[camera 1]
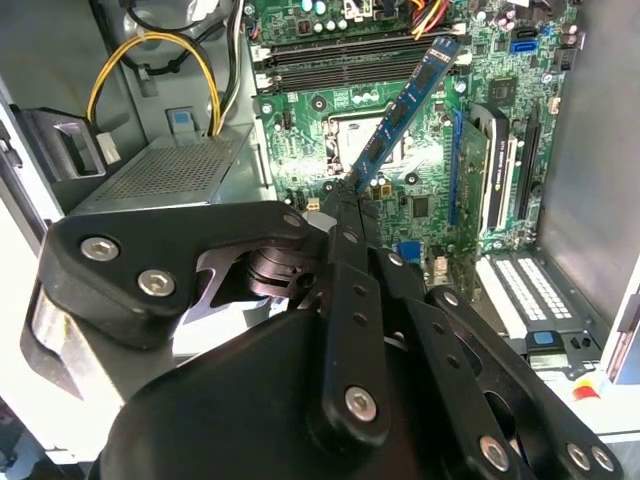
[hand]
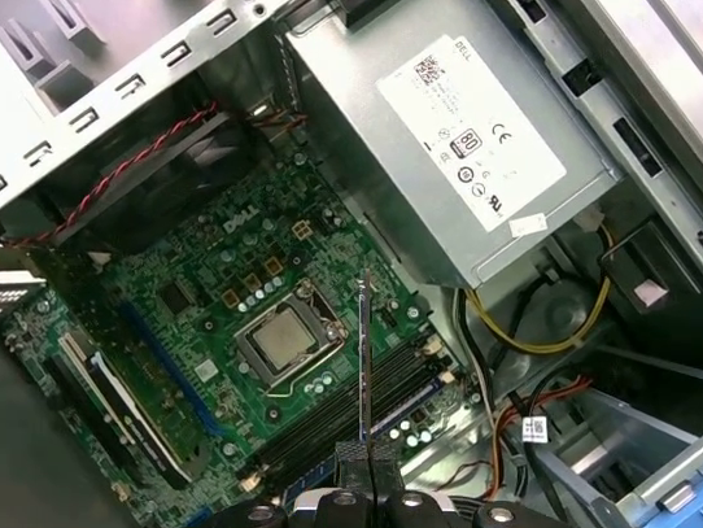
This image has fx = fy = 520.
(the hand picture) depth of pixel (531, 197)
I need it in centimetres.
21.7 cm

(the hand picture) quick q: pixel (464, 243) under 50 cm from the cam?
yes

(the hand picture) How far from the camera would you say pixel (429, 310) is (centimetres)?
36.6 cm

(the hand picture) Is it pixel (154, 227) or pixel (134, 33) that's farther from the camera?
pixel (134, 33)

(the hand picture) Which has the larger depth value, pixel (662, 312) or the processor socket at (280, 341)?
the processor socket at (280, 341)

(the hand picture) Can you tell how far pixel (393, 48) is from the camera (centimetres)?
21.7 cm

